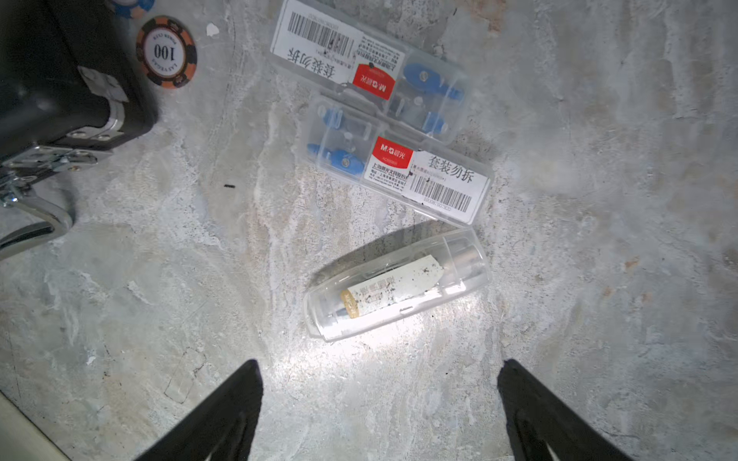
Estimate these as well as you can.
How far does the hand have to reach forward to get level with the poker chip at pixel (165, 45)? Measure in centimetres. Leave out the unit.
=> 14.0
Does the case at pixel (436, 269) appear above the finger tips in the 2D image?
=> yes
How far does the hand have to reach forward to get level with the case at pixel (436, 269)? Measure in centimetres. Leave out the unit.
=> 8.2
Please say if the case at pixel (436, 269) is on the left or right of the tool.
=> right
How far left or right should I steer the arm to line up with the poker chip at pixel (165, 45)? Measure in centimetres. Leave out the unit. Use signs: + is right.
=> -14.1
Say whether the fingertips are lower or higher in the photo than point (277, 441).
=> higher
